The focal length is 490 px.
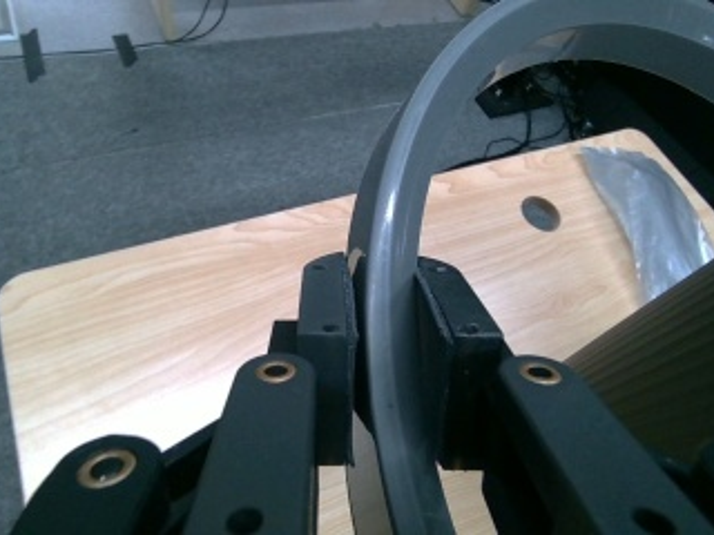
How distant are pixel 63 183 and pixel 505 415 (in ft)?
4.511

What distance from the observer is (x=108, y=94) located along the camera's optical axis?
1.364 meters

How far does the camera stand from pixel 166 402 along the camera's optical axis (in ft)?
1.232

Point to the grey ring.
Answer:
(387, 277)

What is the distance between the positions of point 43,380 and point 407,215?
379mm

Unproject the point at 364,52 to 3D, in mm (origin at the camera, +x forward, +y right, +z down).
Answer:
(1719, 26, -765)

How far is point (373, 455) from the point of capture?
82mm

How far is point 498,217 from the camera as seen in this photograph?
0.555 metres

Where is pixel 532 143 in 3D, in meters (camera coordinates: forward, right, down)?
(1.646, 0.584, -0.414)

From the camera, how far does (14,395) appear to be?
352 mm

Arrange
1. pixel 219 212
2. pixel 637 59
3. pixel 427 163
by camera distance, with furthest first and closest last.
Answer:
1. pixel 219 212
2. pixel 637 59
3. pixel 427 163

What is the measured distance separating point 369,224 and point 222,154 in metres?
1.341

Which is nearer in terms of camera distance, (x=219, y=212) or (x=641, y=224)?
(x=641, y=224)

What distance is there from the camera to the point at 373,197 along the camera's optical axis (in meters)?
0.102

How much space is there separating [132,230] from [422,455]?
4.037 feet

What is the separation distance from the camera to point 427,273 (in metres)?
0.095

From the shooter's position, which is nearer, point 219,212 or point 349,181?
point 219,212

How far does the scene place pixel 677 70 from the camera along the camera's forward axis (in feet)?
0.570
